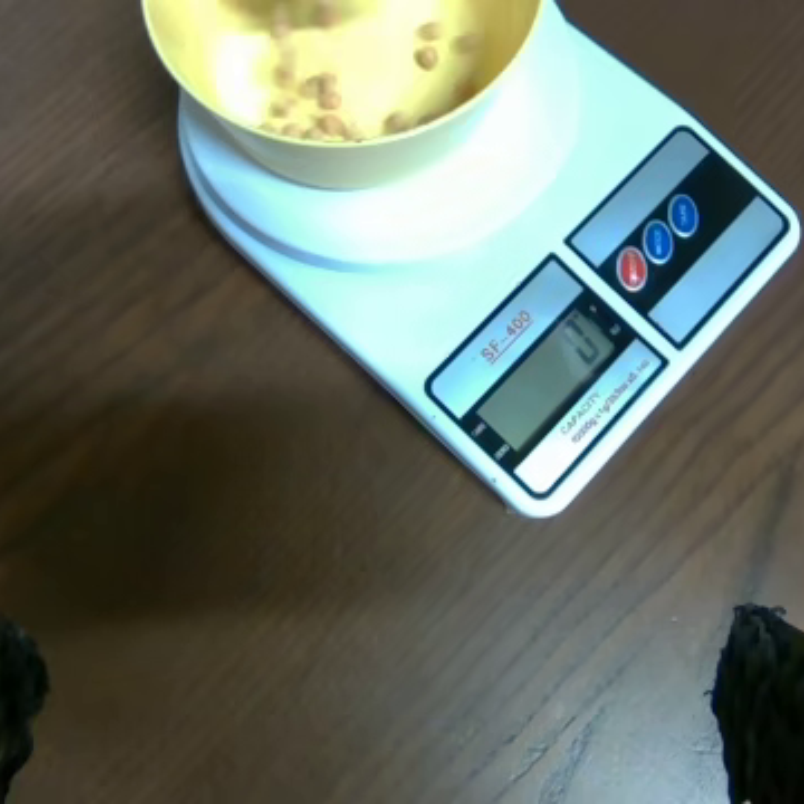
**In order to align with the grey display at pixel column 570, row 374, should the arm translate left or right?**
That's right.

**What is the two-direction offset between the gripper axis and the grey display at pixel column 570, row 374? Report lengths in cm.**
It's 6.4 centimetres right and 2.7 centimetres down.

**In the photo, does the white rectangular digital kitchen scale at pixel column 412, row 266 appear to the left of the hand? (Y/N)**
N

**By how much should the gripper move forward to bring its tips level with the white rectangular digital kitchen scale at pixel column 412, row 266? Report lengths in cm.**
17.1 centimetres more.

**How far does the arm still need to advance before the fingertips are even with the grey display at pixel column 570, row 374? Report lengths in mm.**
The grey display at pixel column 570, row 374: 154 millimetres.

